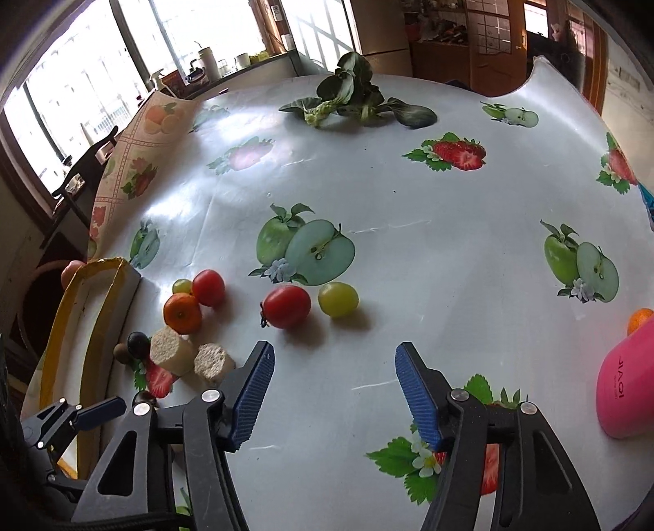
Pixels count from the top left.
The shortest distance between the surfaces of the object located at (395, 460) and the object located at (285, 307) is 9.5 centimetres.
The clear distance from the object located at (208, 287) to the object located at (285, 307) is 5.5 centimetres.
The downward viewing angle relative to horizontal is 56 deg.
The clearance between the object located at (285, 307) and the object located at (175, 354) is 6.4 centimetres.
